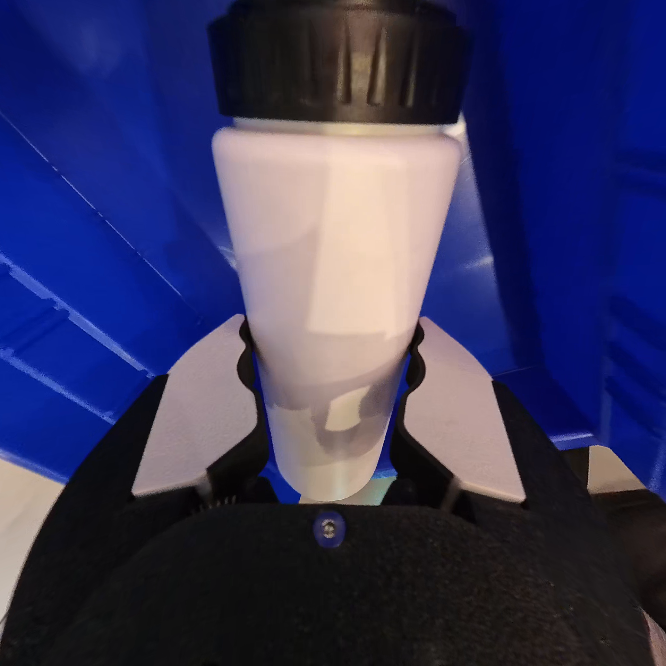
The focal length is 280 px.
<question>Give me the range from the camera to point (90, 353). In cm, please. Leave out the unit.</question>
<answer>12.3</answer>
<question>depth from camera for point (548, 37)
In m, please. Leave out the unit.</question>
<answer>0.076</answer>
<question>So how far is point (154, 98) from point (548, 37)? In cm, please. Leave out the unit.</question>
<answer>13.6</answer>
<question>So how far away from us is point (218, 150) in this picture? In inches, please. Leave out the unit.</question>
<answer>2.7</answer>
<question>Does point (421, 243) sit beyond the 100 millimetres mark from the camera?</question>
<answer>No</answer>
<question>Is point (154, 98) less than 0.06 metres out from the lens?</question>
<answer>No</answer>
